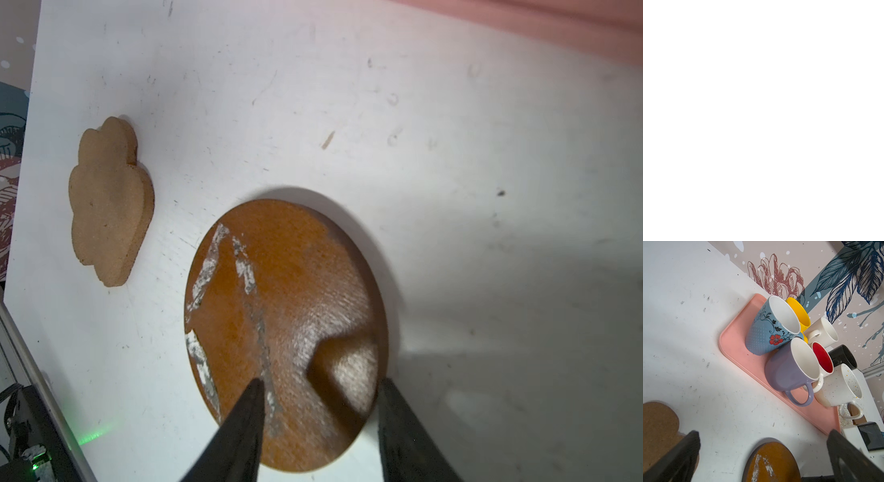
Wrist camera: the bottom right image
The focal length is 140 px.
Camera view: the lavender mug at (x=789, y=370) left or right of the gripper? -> Should be right.
